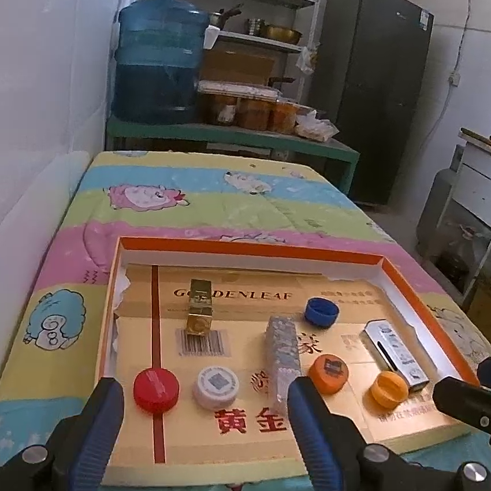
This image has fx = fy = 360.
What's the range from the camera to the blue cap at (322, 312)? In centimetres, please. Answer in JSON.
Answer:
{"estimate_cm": 30.1}
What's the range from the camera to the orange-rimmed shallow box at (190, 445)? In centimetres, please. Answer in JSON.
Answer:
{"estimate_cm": 20.3}
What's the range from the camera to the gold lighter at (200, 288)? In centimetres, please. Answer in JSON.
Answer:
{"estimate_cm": 29.5}
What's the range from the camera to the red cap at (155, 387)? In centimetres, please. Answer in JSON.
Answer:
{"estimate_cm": 21.7}
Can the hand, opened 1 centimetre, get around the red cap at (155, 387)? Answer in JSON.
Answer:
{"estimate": false}
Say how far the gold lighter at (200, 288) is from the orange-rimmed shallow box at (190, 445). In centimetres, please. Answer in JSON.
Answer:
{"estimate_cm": 13.4}
